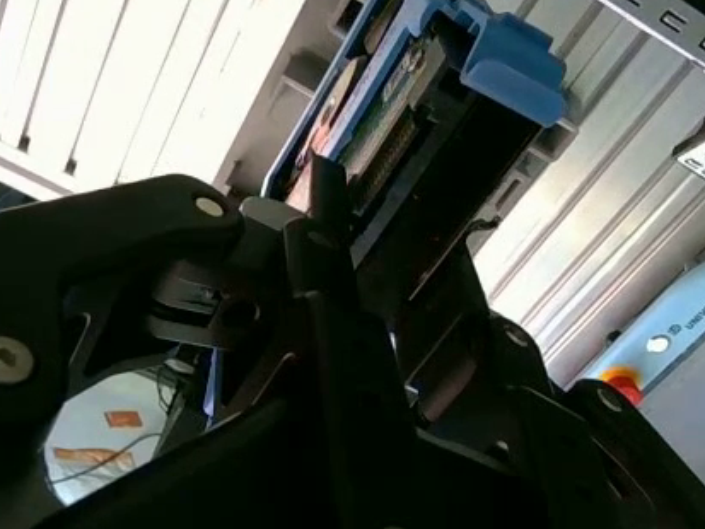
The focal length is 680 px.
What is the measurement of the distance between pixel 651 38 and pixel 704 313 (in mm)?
216

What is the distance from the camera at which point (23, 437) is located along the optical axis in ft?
0.217

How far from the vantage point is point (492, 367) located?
0.379ft

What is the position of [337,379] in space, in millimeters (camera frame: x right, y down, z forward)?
(-2, 14, 84)

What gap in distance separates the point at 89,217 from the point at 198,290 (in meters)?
0.023

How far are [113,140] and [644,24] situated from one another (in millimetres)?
387

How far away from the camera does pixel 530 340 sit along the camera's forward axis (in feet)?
0.425

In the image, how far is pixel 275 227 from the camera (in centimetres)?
12.2

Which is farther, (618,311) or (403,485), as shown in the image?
(618,311)

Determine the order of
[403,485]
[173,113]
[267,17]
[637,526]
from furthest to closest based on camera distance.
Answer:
1. [173,113]
2. [267,17]
3. [637,526]
4. [403,485]

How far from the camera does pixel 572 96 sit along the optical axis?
19.16 inches

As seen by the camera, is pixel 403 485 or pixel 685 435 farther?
pixel 685 435

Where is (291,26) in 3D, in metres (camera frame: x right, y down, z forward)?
(-0.043, -0.165, 0.471)

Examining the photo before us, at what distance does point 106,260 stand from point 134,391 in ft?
5.150

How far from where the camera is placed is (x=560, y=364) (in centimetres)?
61.6

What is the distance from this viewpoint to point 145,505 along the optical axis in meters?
0.064

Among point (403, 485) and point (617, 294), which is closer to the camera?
point (403, 485)

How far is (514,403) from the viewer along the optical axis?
0.101 m

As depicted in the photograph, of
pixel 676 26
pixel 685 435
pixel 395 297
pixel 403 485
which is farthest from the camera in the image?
pixel 685 435

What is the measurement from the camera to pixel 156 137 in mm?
521

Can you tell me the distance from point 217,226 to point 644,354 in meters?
0.524

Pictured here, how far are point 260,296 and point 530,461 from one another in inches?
1.97

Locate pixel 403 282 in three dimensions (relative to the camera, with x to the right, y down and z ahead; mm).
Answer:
(11, 4, 142)
